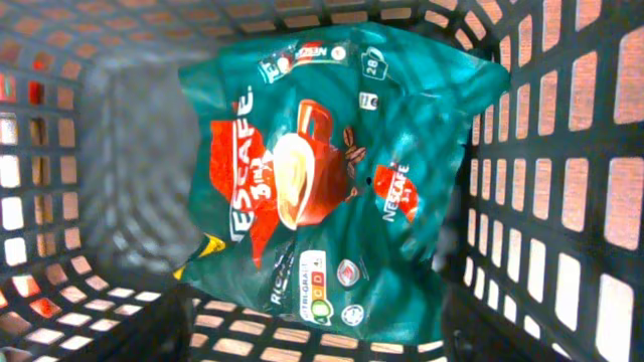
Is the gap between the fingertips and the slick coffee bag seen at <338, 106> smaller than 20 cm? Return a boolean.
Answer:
true
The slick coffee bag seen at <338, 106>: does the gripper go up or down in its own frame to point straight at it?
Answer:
up
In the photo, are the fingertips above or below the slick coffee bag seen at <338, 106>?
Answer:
below
